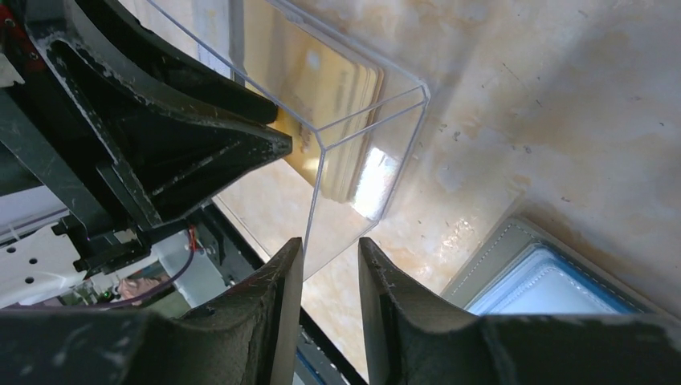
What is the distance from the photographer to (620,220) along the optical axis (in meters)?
0.11

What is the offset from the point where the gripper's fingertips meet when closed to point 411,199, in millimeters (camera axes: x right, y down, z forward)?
(40, -18, 29)

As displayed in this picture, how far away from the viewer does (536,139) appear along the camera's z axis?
0.399ft

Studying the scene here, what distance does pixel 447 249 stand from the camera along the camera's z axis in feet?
0.58

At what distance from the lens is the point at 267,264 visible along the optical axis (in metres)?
0.11

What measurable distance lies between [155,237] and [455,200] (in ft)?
1.42

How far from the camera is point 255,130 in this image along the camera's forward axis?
170mm

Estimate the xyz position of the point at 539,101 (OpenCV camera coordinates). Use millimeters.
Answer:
(67, -32, 116)

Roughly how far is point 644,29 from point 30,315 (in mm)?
136

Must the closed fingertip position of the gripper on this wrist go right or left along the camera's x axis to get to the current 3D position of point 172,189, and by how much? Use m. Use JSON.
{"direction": "left", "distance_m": 0.075}

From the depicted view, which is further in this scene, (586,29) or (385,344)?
(586,29)

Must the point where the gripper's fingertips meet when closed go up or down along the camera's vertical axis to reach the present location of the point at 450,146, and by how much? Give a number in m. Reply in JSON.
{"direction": "up", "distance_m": 0.041}

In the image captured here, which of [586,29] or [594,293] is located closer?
[586,29]

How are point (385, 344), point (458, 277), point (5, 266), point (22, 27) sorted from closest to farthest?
1. point (385, 344)
2. point (22, 27)
3. point (458, 277)
4. point (5, 266)

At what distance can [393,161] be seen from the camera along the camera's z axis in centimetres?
17.6

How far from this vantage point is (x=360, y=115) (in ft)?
0.55

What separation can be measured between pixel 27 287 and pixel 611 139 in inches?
19.16

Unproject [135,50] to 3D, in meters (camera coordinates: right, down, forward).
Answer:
(-0.089, -0.063, 0.149)

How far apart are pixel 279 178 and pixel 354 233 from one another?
3.27 inches

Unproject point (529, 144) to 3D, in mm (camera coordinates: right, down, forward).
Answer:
(68, -18, 124)

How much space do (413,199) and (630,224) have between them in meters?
0.09

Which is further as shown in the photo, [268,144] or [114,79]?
[268,144]

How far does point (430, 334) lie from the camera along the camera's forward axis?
0.04m

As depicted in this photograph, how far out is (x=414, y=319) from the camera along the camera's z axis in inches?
2.62

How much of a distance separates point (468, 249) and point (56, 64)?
0.17 meters

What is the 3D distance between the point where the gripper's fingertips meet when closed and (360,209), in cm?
6.7

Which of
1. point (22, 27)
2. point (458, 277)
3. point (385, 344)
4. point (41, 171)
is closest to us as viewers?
point (385, 344)
